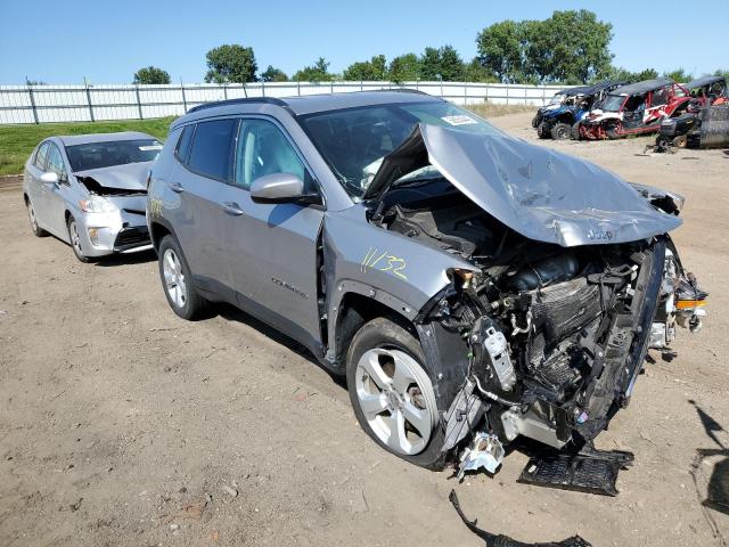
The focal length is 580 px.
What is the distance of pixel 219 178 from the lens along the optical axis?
4.64 meters

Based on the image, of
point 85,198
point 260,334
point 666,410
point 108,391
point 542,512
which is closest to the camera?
point 542,512

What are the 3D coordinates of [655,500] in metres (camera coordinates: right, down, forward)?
(1.48, 1.15, 2.97)

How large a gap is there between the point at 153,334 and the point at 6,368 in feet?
4.08

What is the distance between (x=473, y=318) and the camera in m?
2.95

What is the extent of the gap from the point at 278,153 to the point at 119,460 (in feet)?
7.39

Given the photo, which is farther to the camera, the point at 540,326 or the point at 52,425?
the point at 52,425

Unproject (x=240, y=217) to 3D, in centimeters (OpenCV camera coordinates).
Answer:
(-90, -41, 425)

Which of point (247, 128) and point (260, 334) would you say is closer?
point (247, 128)

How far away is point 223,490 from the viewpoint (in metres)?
3.30

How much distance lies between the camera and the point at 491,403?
2.99 meters

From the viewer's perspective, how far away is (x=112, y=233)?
781 centimetres

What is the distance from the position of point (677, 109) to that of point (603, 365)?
20.6 m

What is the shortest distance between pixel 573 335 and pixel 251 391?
7.82 feet

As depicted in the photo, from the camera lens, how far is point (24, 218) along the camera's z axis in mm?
12273

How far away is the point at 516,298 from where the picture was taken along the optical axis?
118 inches

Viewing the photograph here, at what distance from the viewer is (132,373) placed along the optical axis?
4.88 meters

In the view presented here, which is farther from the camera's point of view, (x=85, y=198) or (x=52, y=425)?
(x=85, y=198)

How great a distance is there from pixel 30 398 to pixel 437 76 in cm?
7896

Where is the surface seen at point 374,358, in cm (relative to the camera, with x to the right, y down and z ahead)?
(6, 49, 338)

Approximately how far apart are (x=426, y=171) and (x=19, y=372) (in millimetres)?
3878

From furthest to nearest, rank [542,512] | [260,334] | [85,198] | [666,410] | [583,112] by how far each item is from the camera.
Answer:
[583,112], [85,198], [260,334], [666,410], [542,512]

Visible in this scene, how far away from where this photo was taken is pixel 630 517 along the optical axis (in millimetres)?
2863
